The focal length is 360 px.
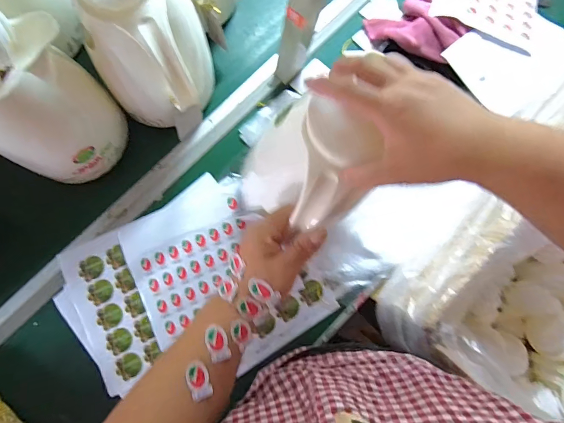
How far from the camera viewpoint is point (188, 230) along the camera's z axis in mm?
547

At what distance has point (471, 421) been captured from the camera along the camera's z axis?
0.884 feet

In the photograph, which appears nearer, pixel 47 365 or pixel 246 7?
pixel 47 365

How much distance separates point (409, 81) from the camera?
0.285 m

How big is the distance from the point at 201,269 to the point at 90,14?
359 mm

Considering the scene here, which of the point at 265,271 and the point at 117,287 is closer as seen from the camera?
the point at 265,271

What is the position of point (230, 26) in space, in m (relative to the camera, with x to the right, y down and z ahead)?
(-0.091, -0.322, 0.604)

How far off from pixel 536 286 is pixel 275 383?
619 millimetres

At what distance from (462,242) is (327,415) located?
0.324 meters

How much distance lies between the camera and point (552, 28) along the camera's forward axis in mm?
633

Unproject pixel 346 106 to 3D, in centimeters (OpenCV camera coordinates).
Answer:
(5.2, -8.7, 29.8)

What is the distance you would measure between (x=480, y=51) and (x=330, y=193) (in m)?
0.441

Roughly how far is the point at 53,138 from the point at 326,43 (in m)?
0.464

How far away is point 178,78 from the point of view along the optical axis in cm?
38.2

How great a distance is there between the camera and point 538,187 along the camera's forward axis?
10.13 inches

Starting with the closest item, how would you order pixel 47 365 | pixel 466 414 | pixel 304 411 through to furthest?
pixel 466 414 < pixel 304 411 < pixel 47 365

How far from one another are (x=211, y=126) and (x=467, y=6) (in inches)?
17.87

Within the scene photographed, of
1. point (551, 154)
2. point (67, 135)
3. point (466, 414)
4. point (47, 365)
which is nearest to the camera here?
point (551, 154)

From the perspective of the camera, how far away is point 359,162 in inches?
12.05

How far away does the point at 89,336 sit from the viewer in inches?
20.36

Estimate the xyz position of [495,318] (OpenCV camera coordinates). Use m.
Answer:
(0.406, 0.203, 0.763)

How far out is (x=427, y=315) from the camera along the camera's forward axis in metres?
0.473
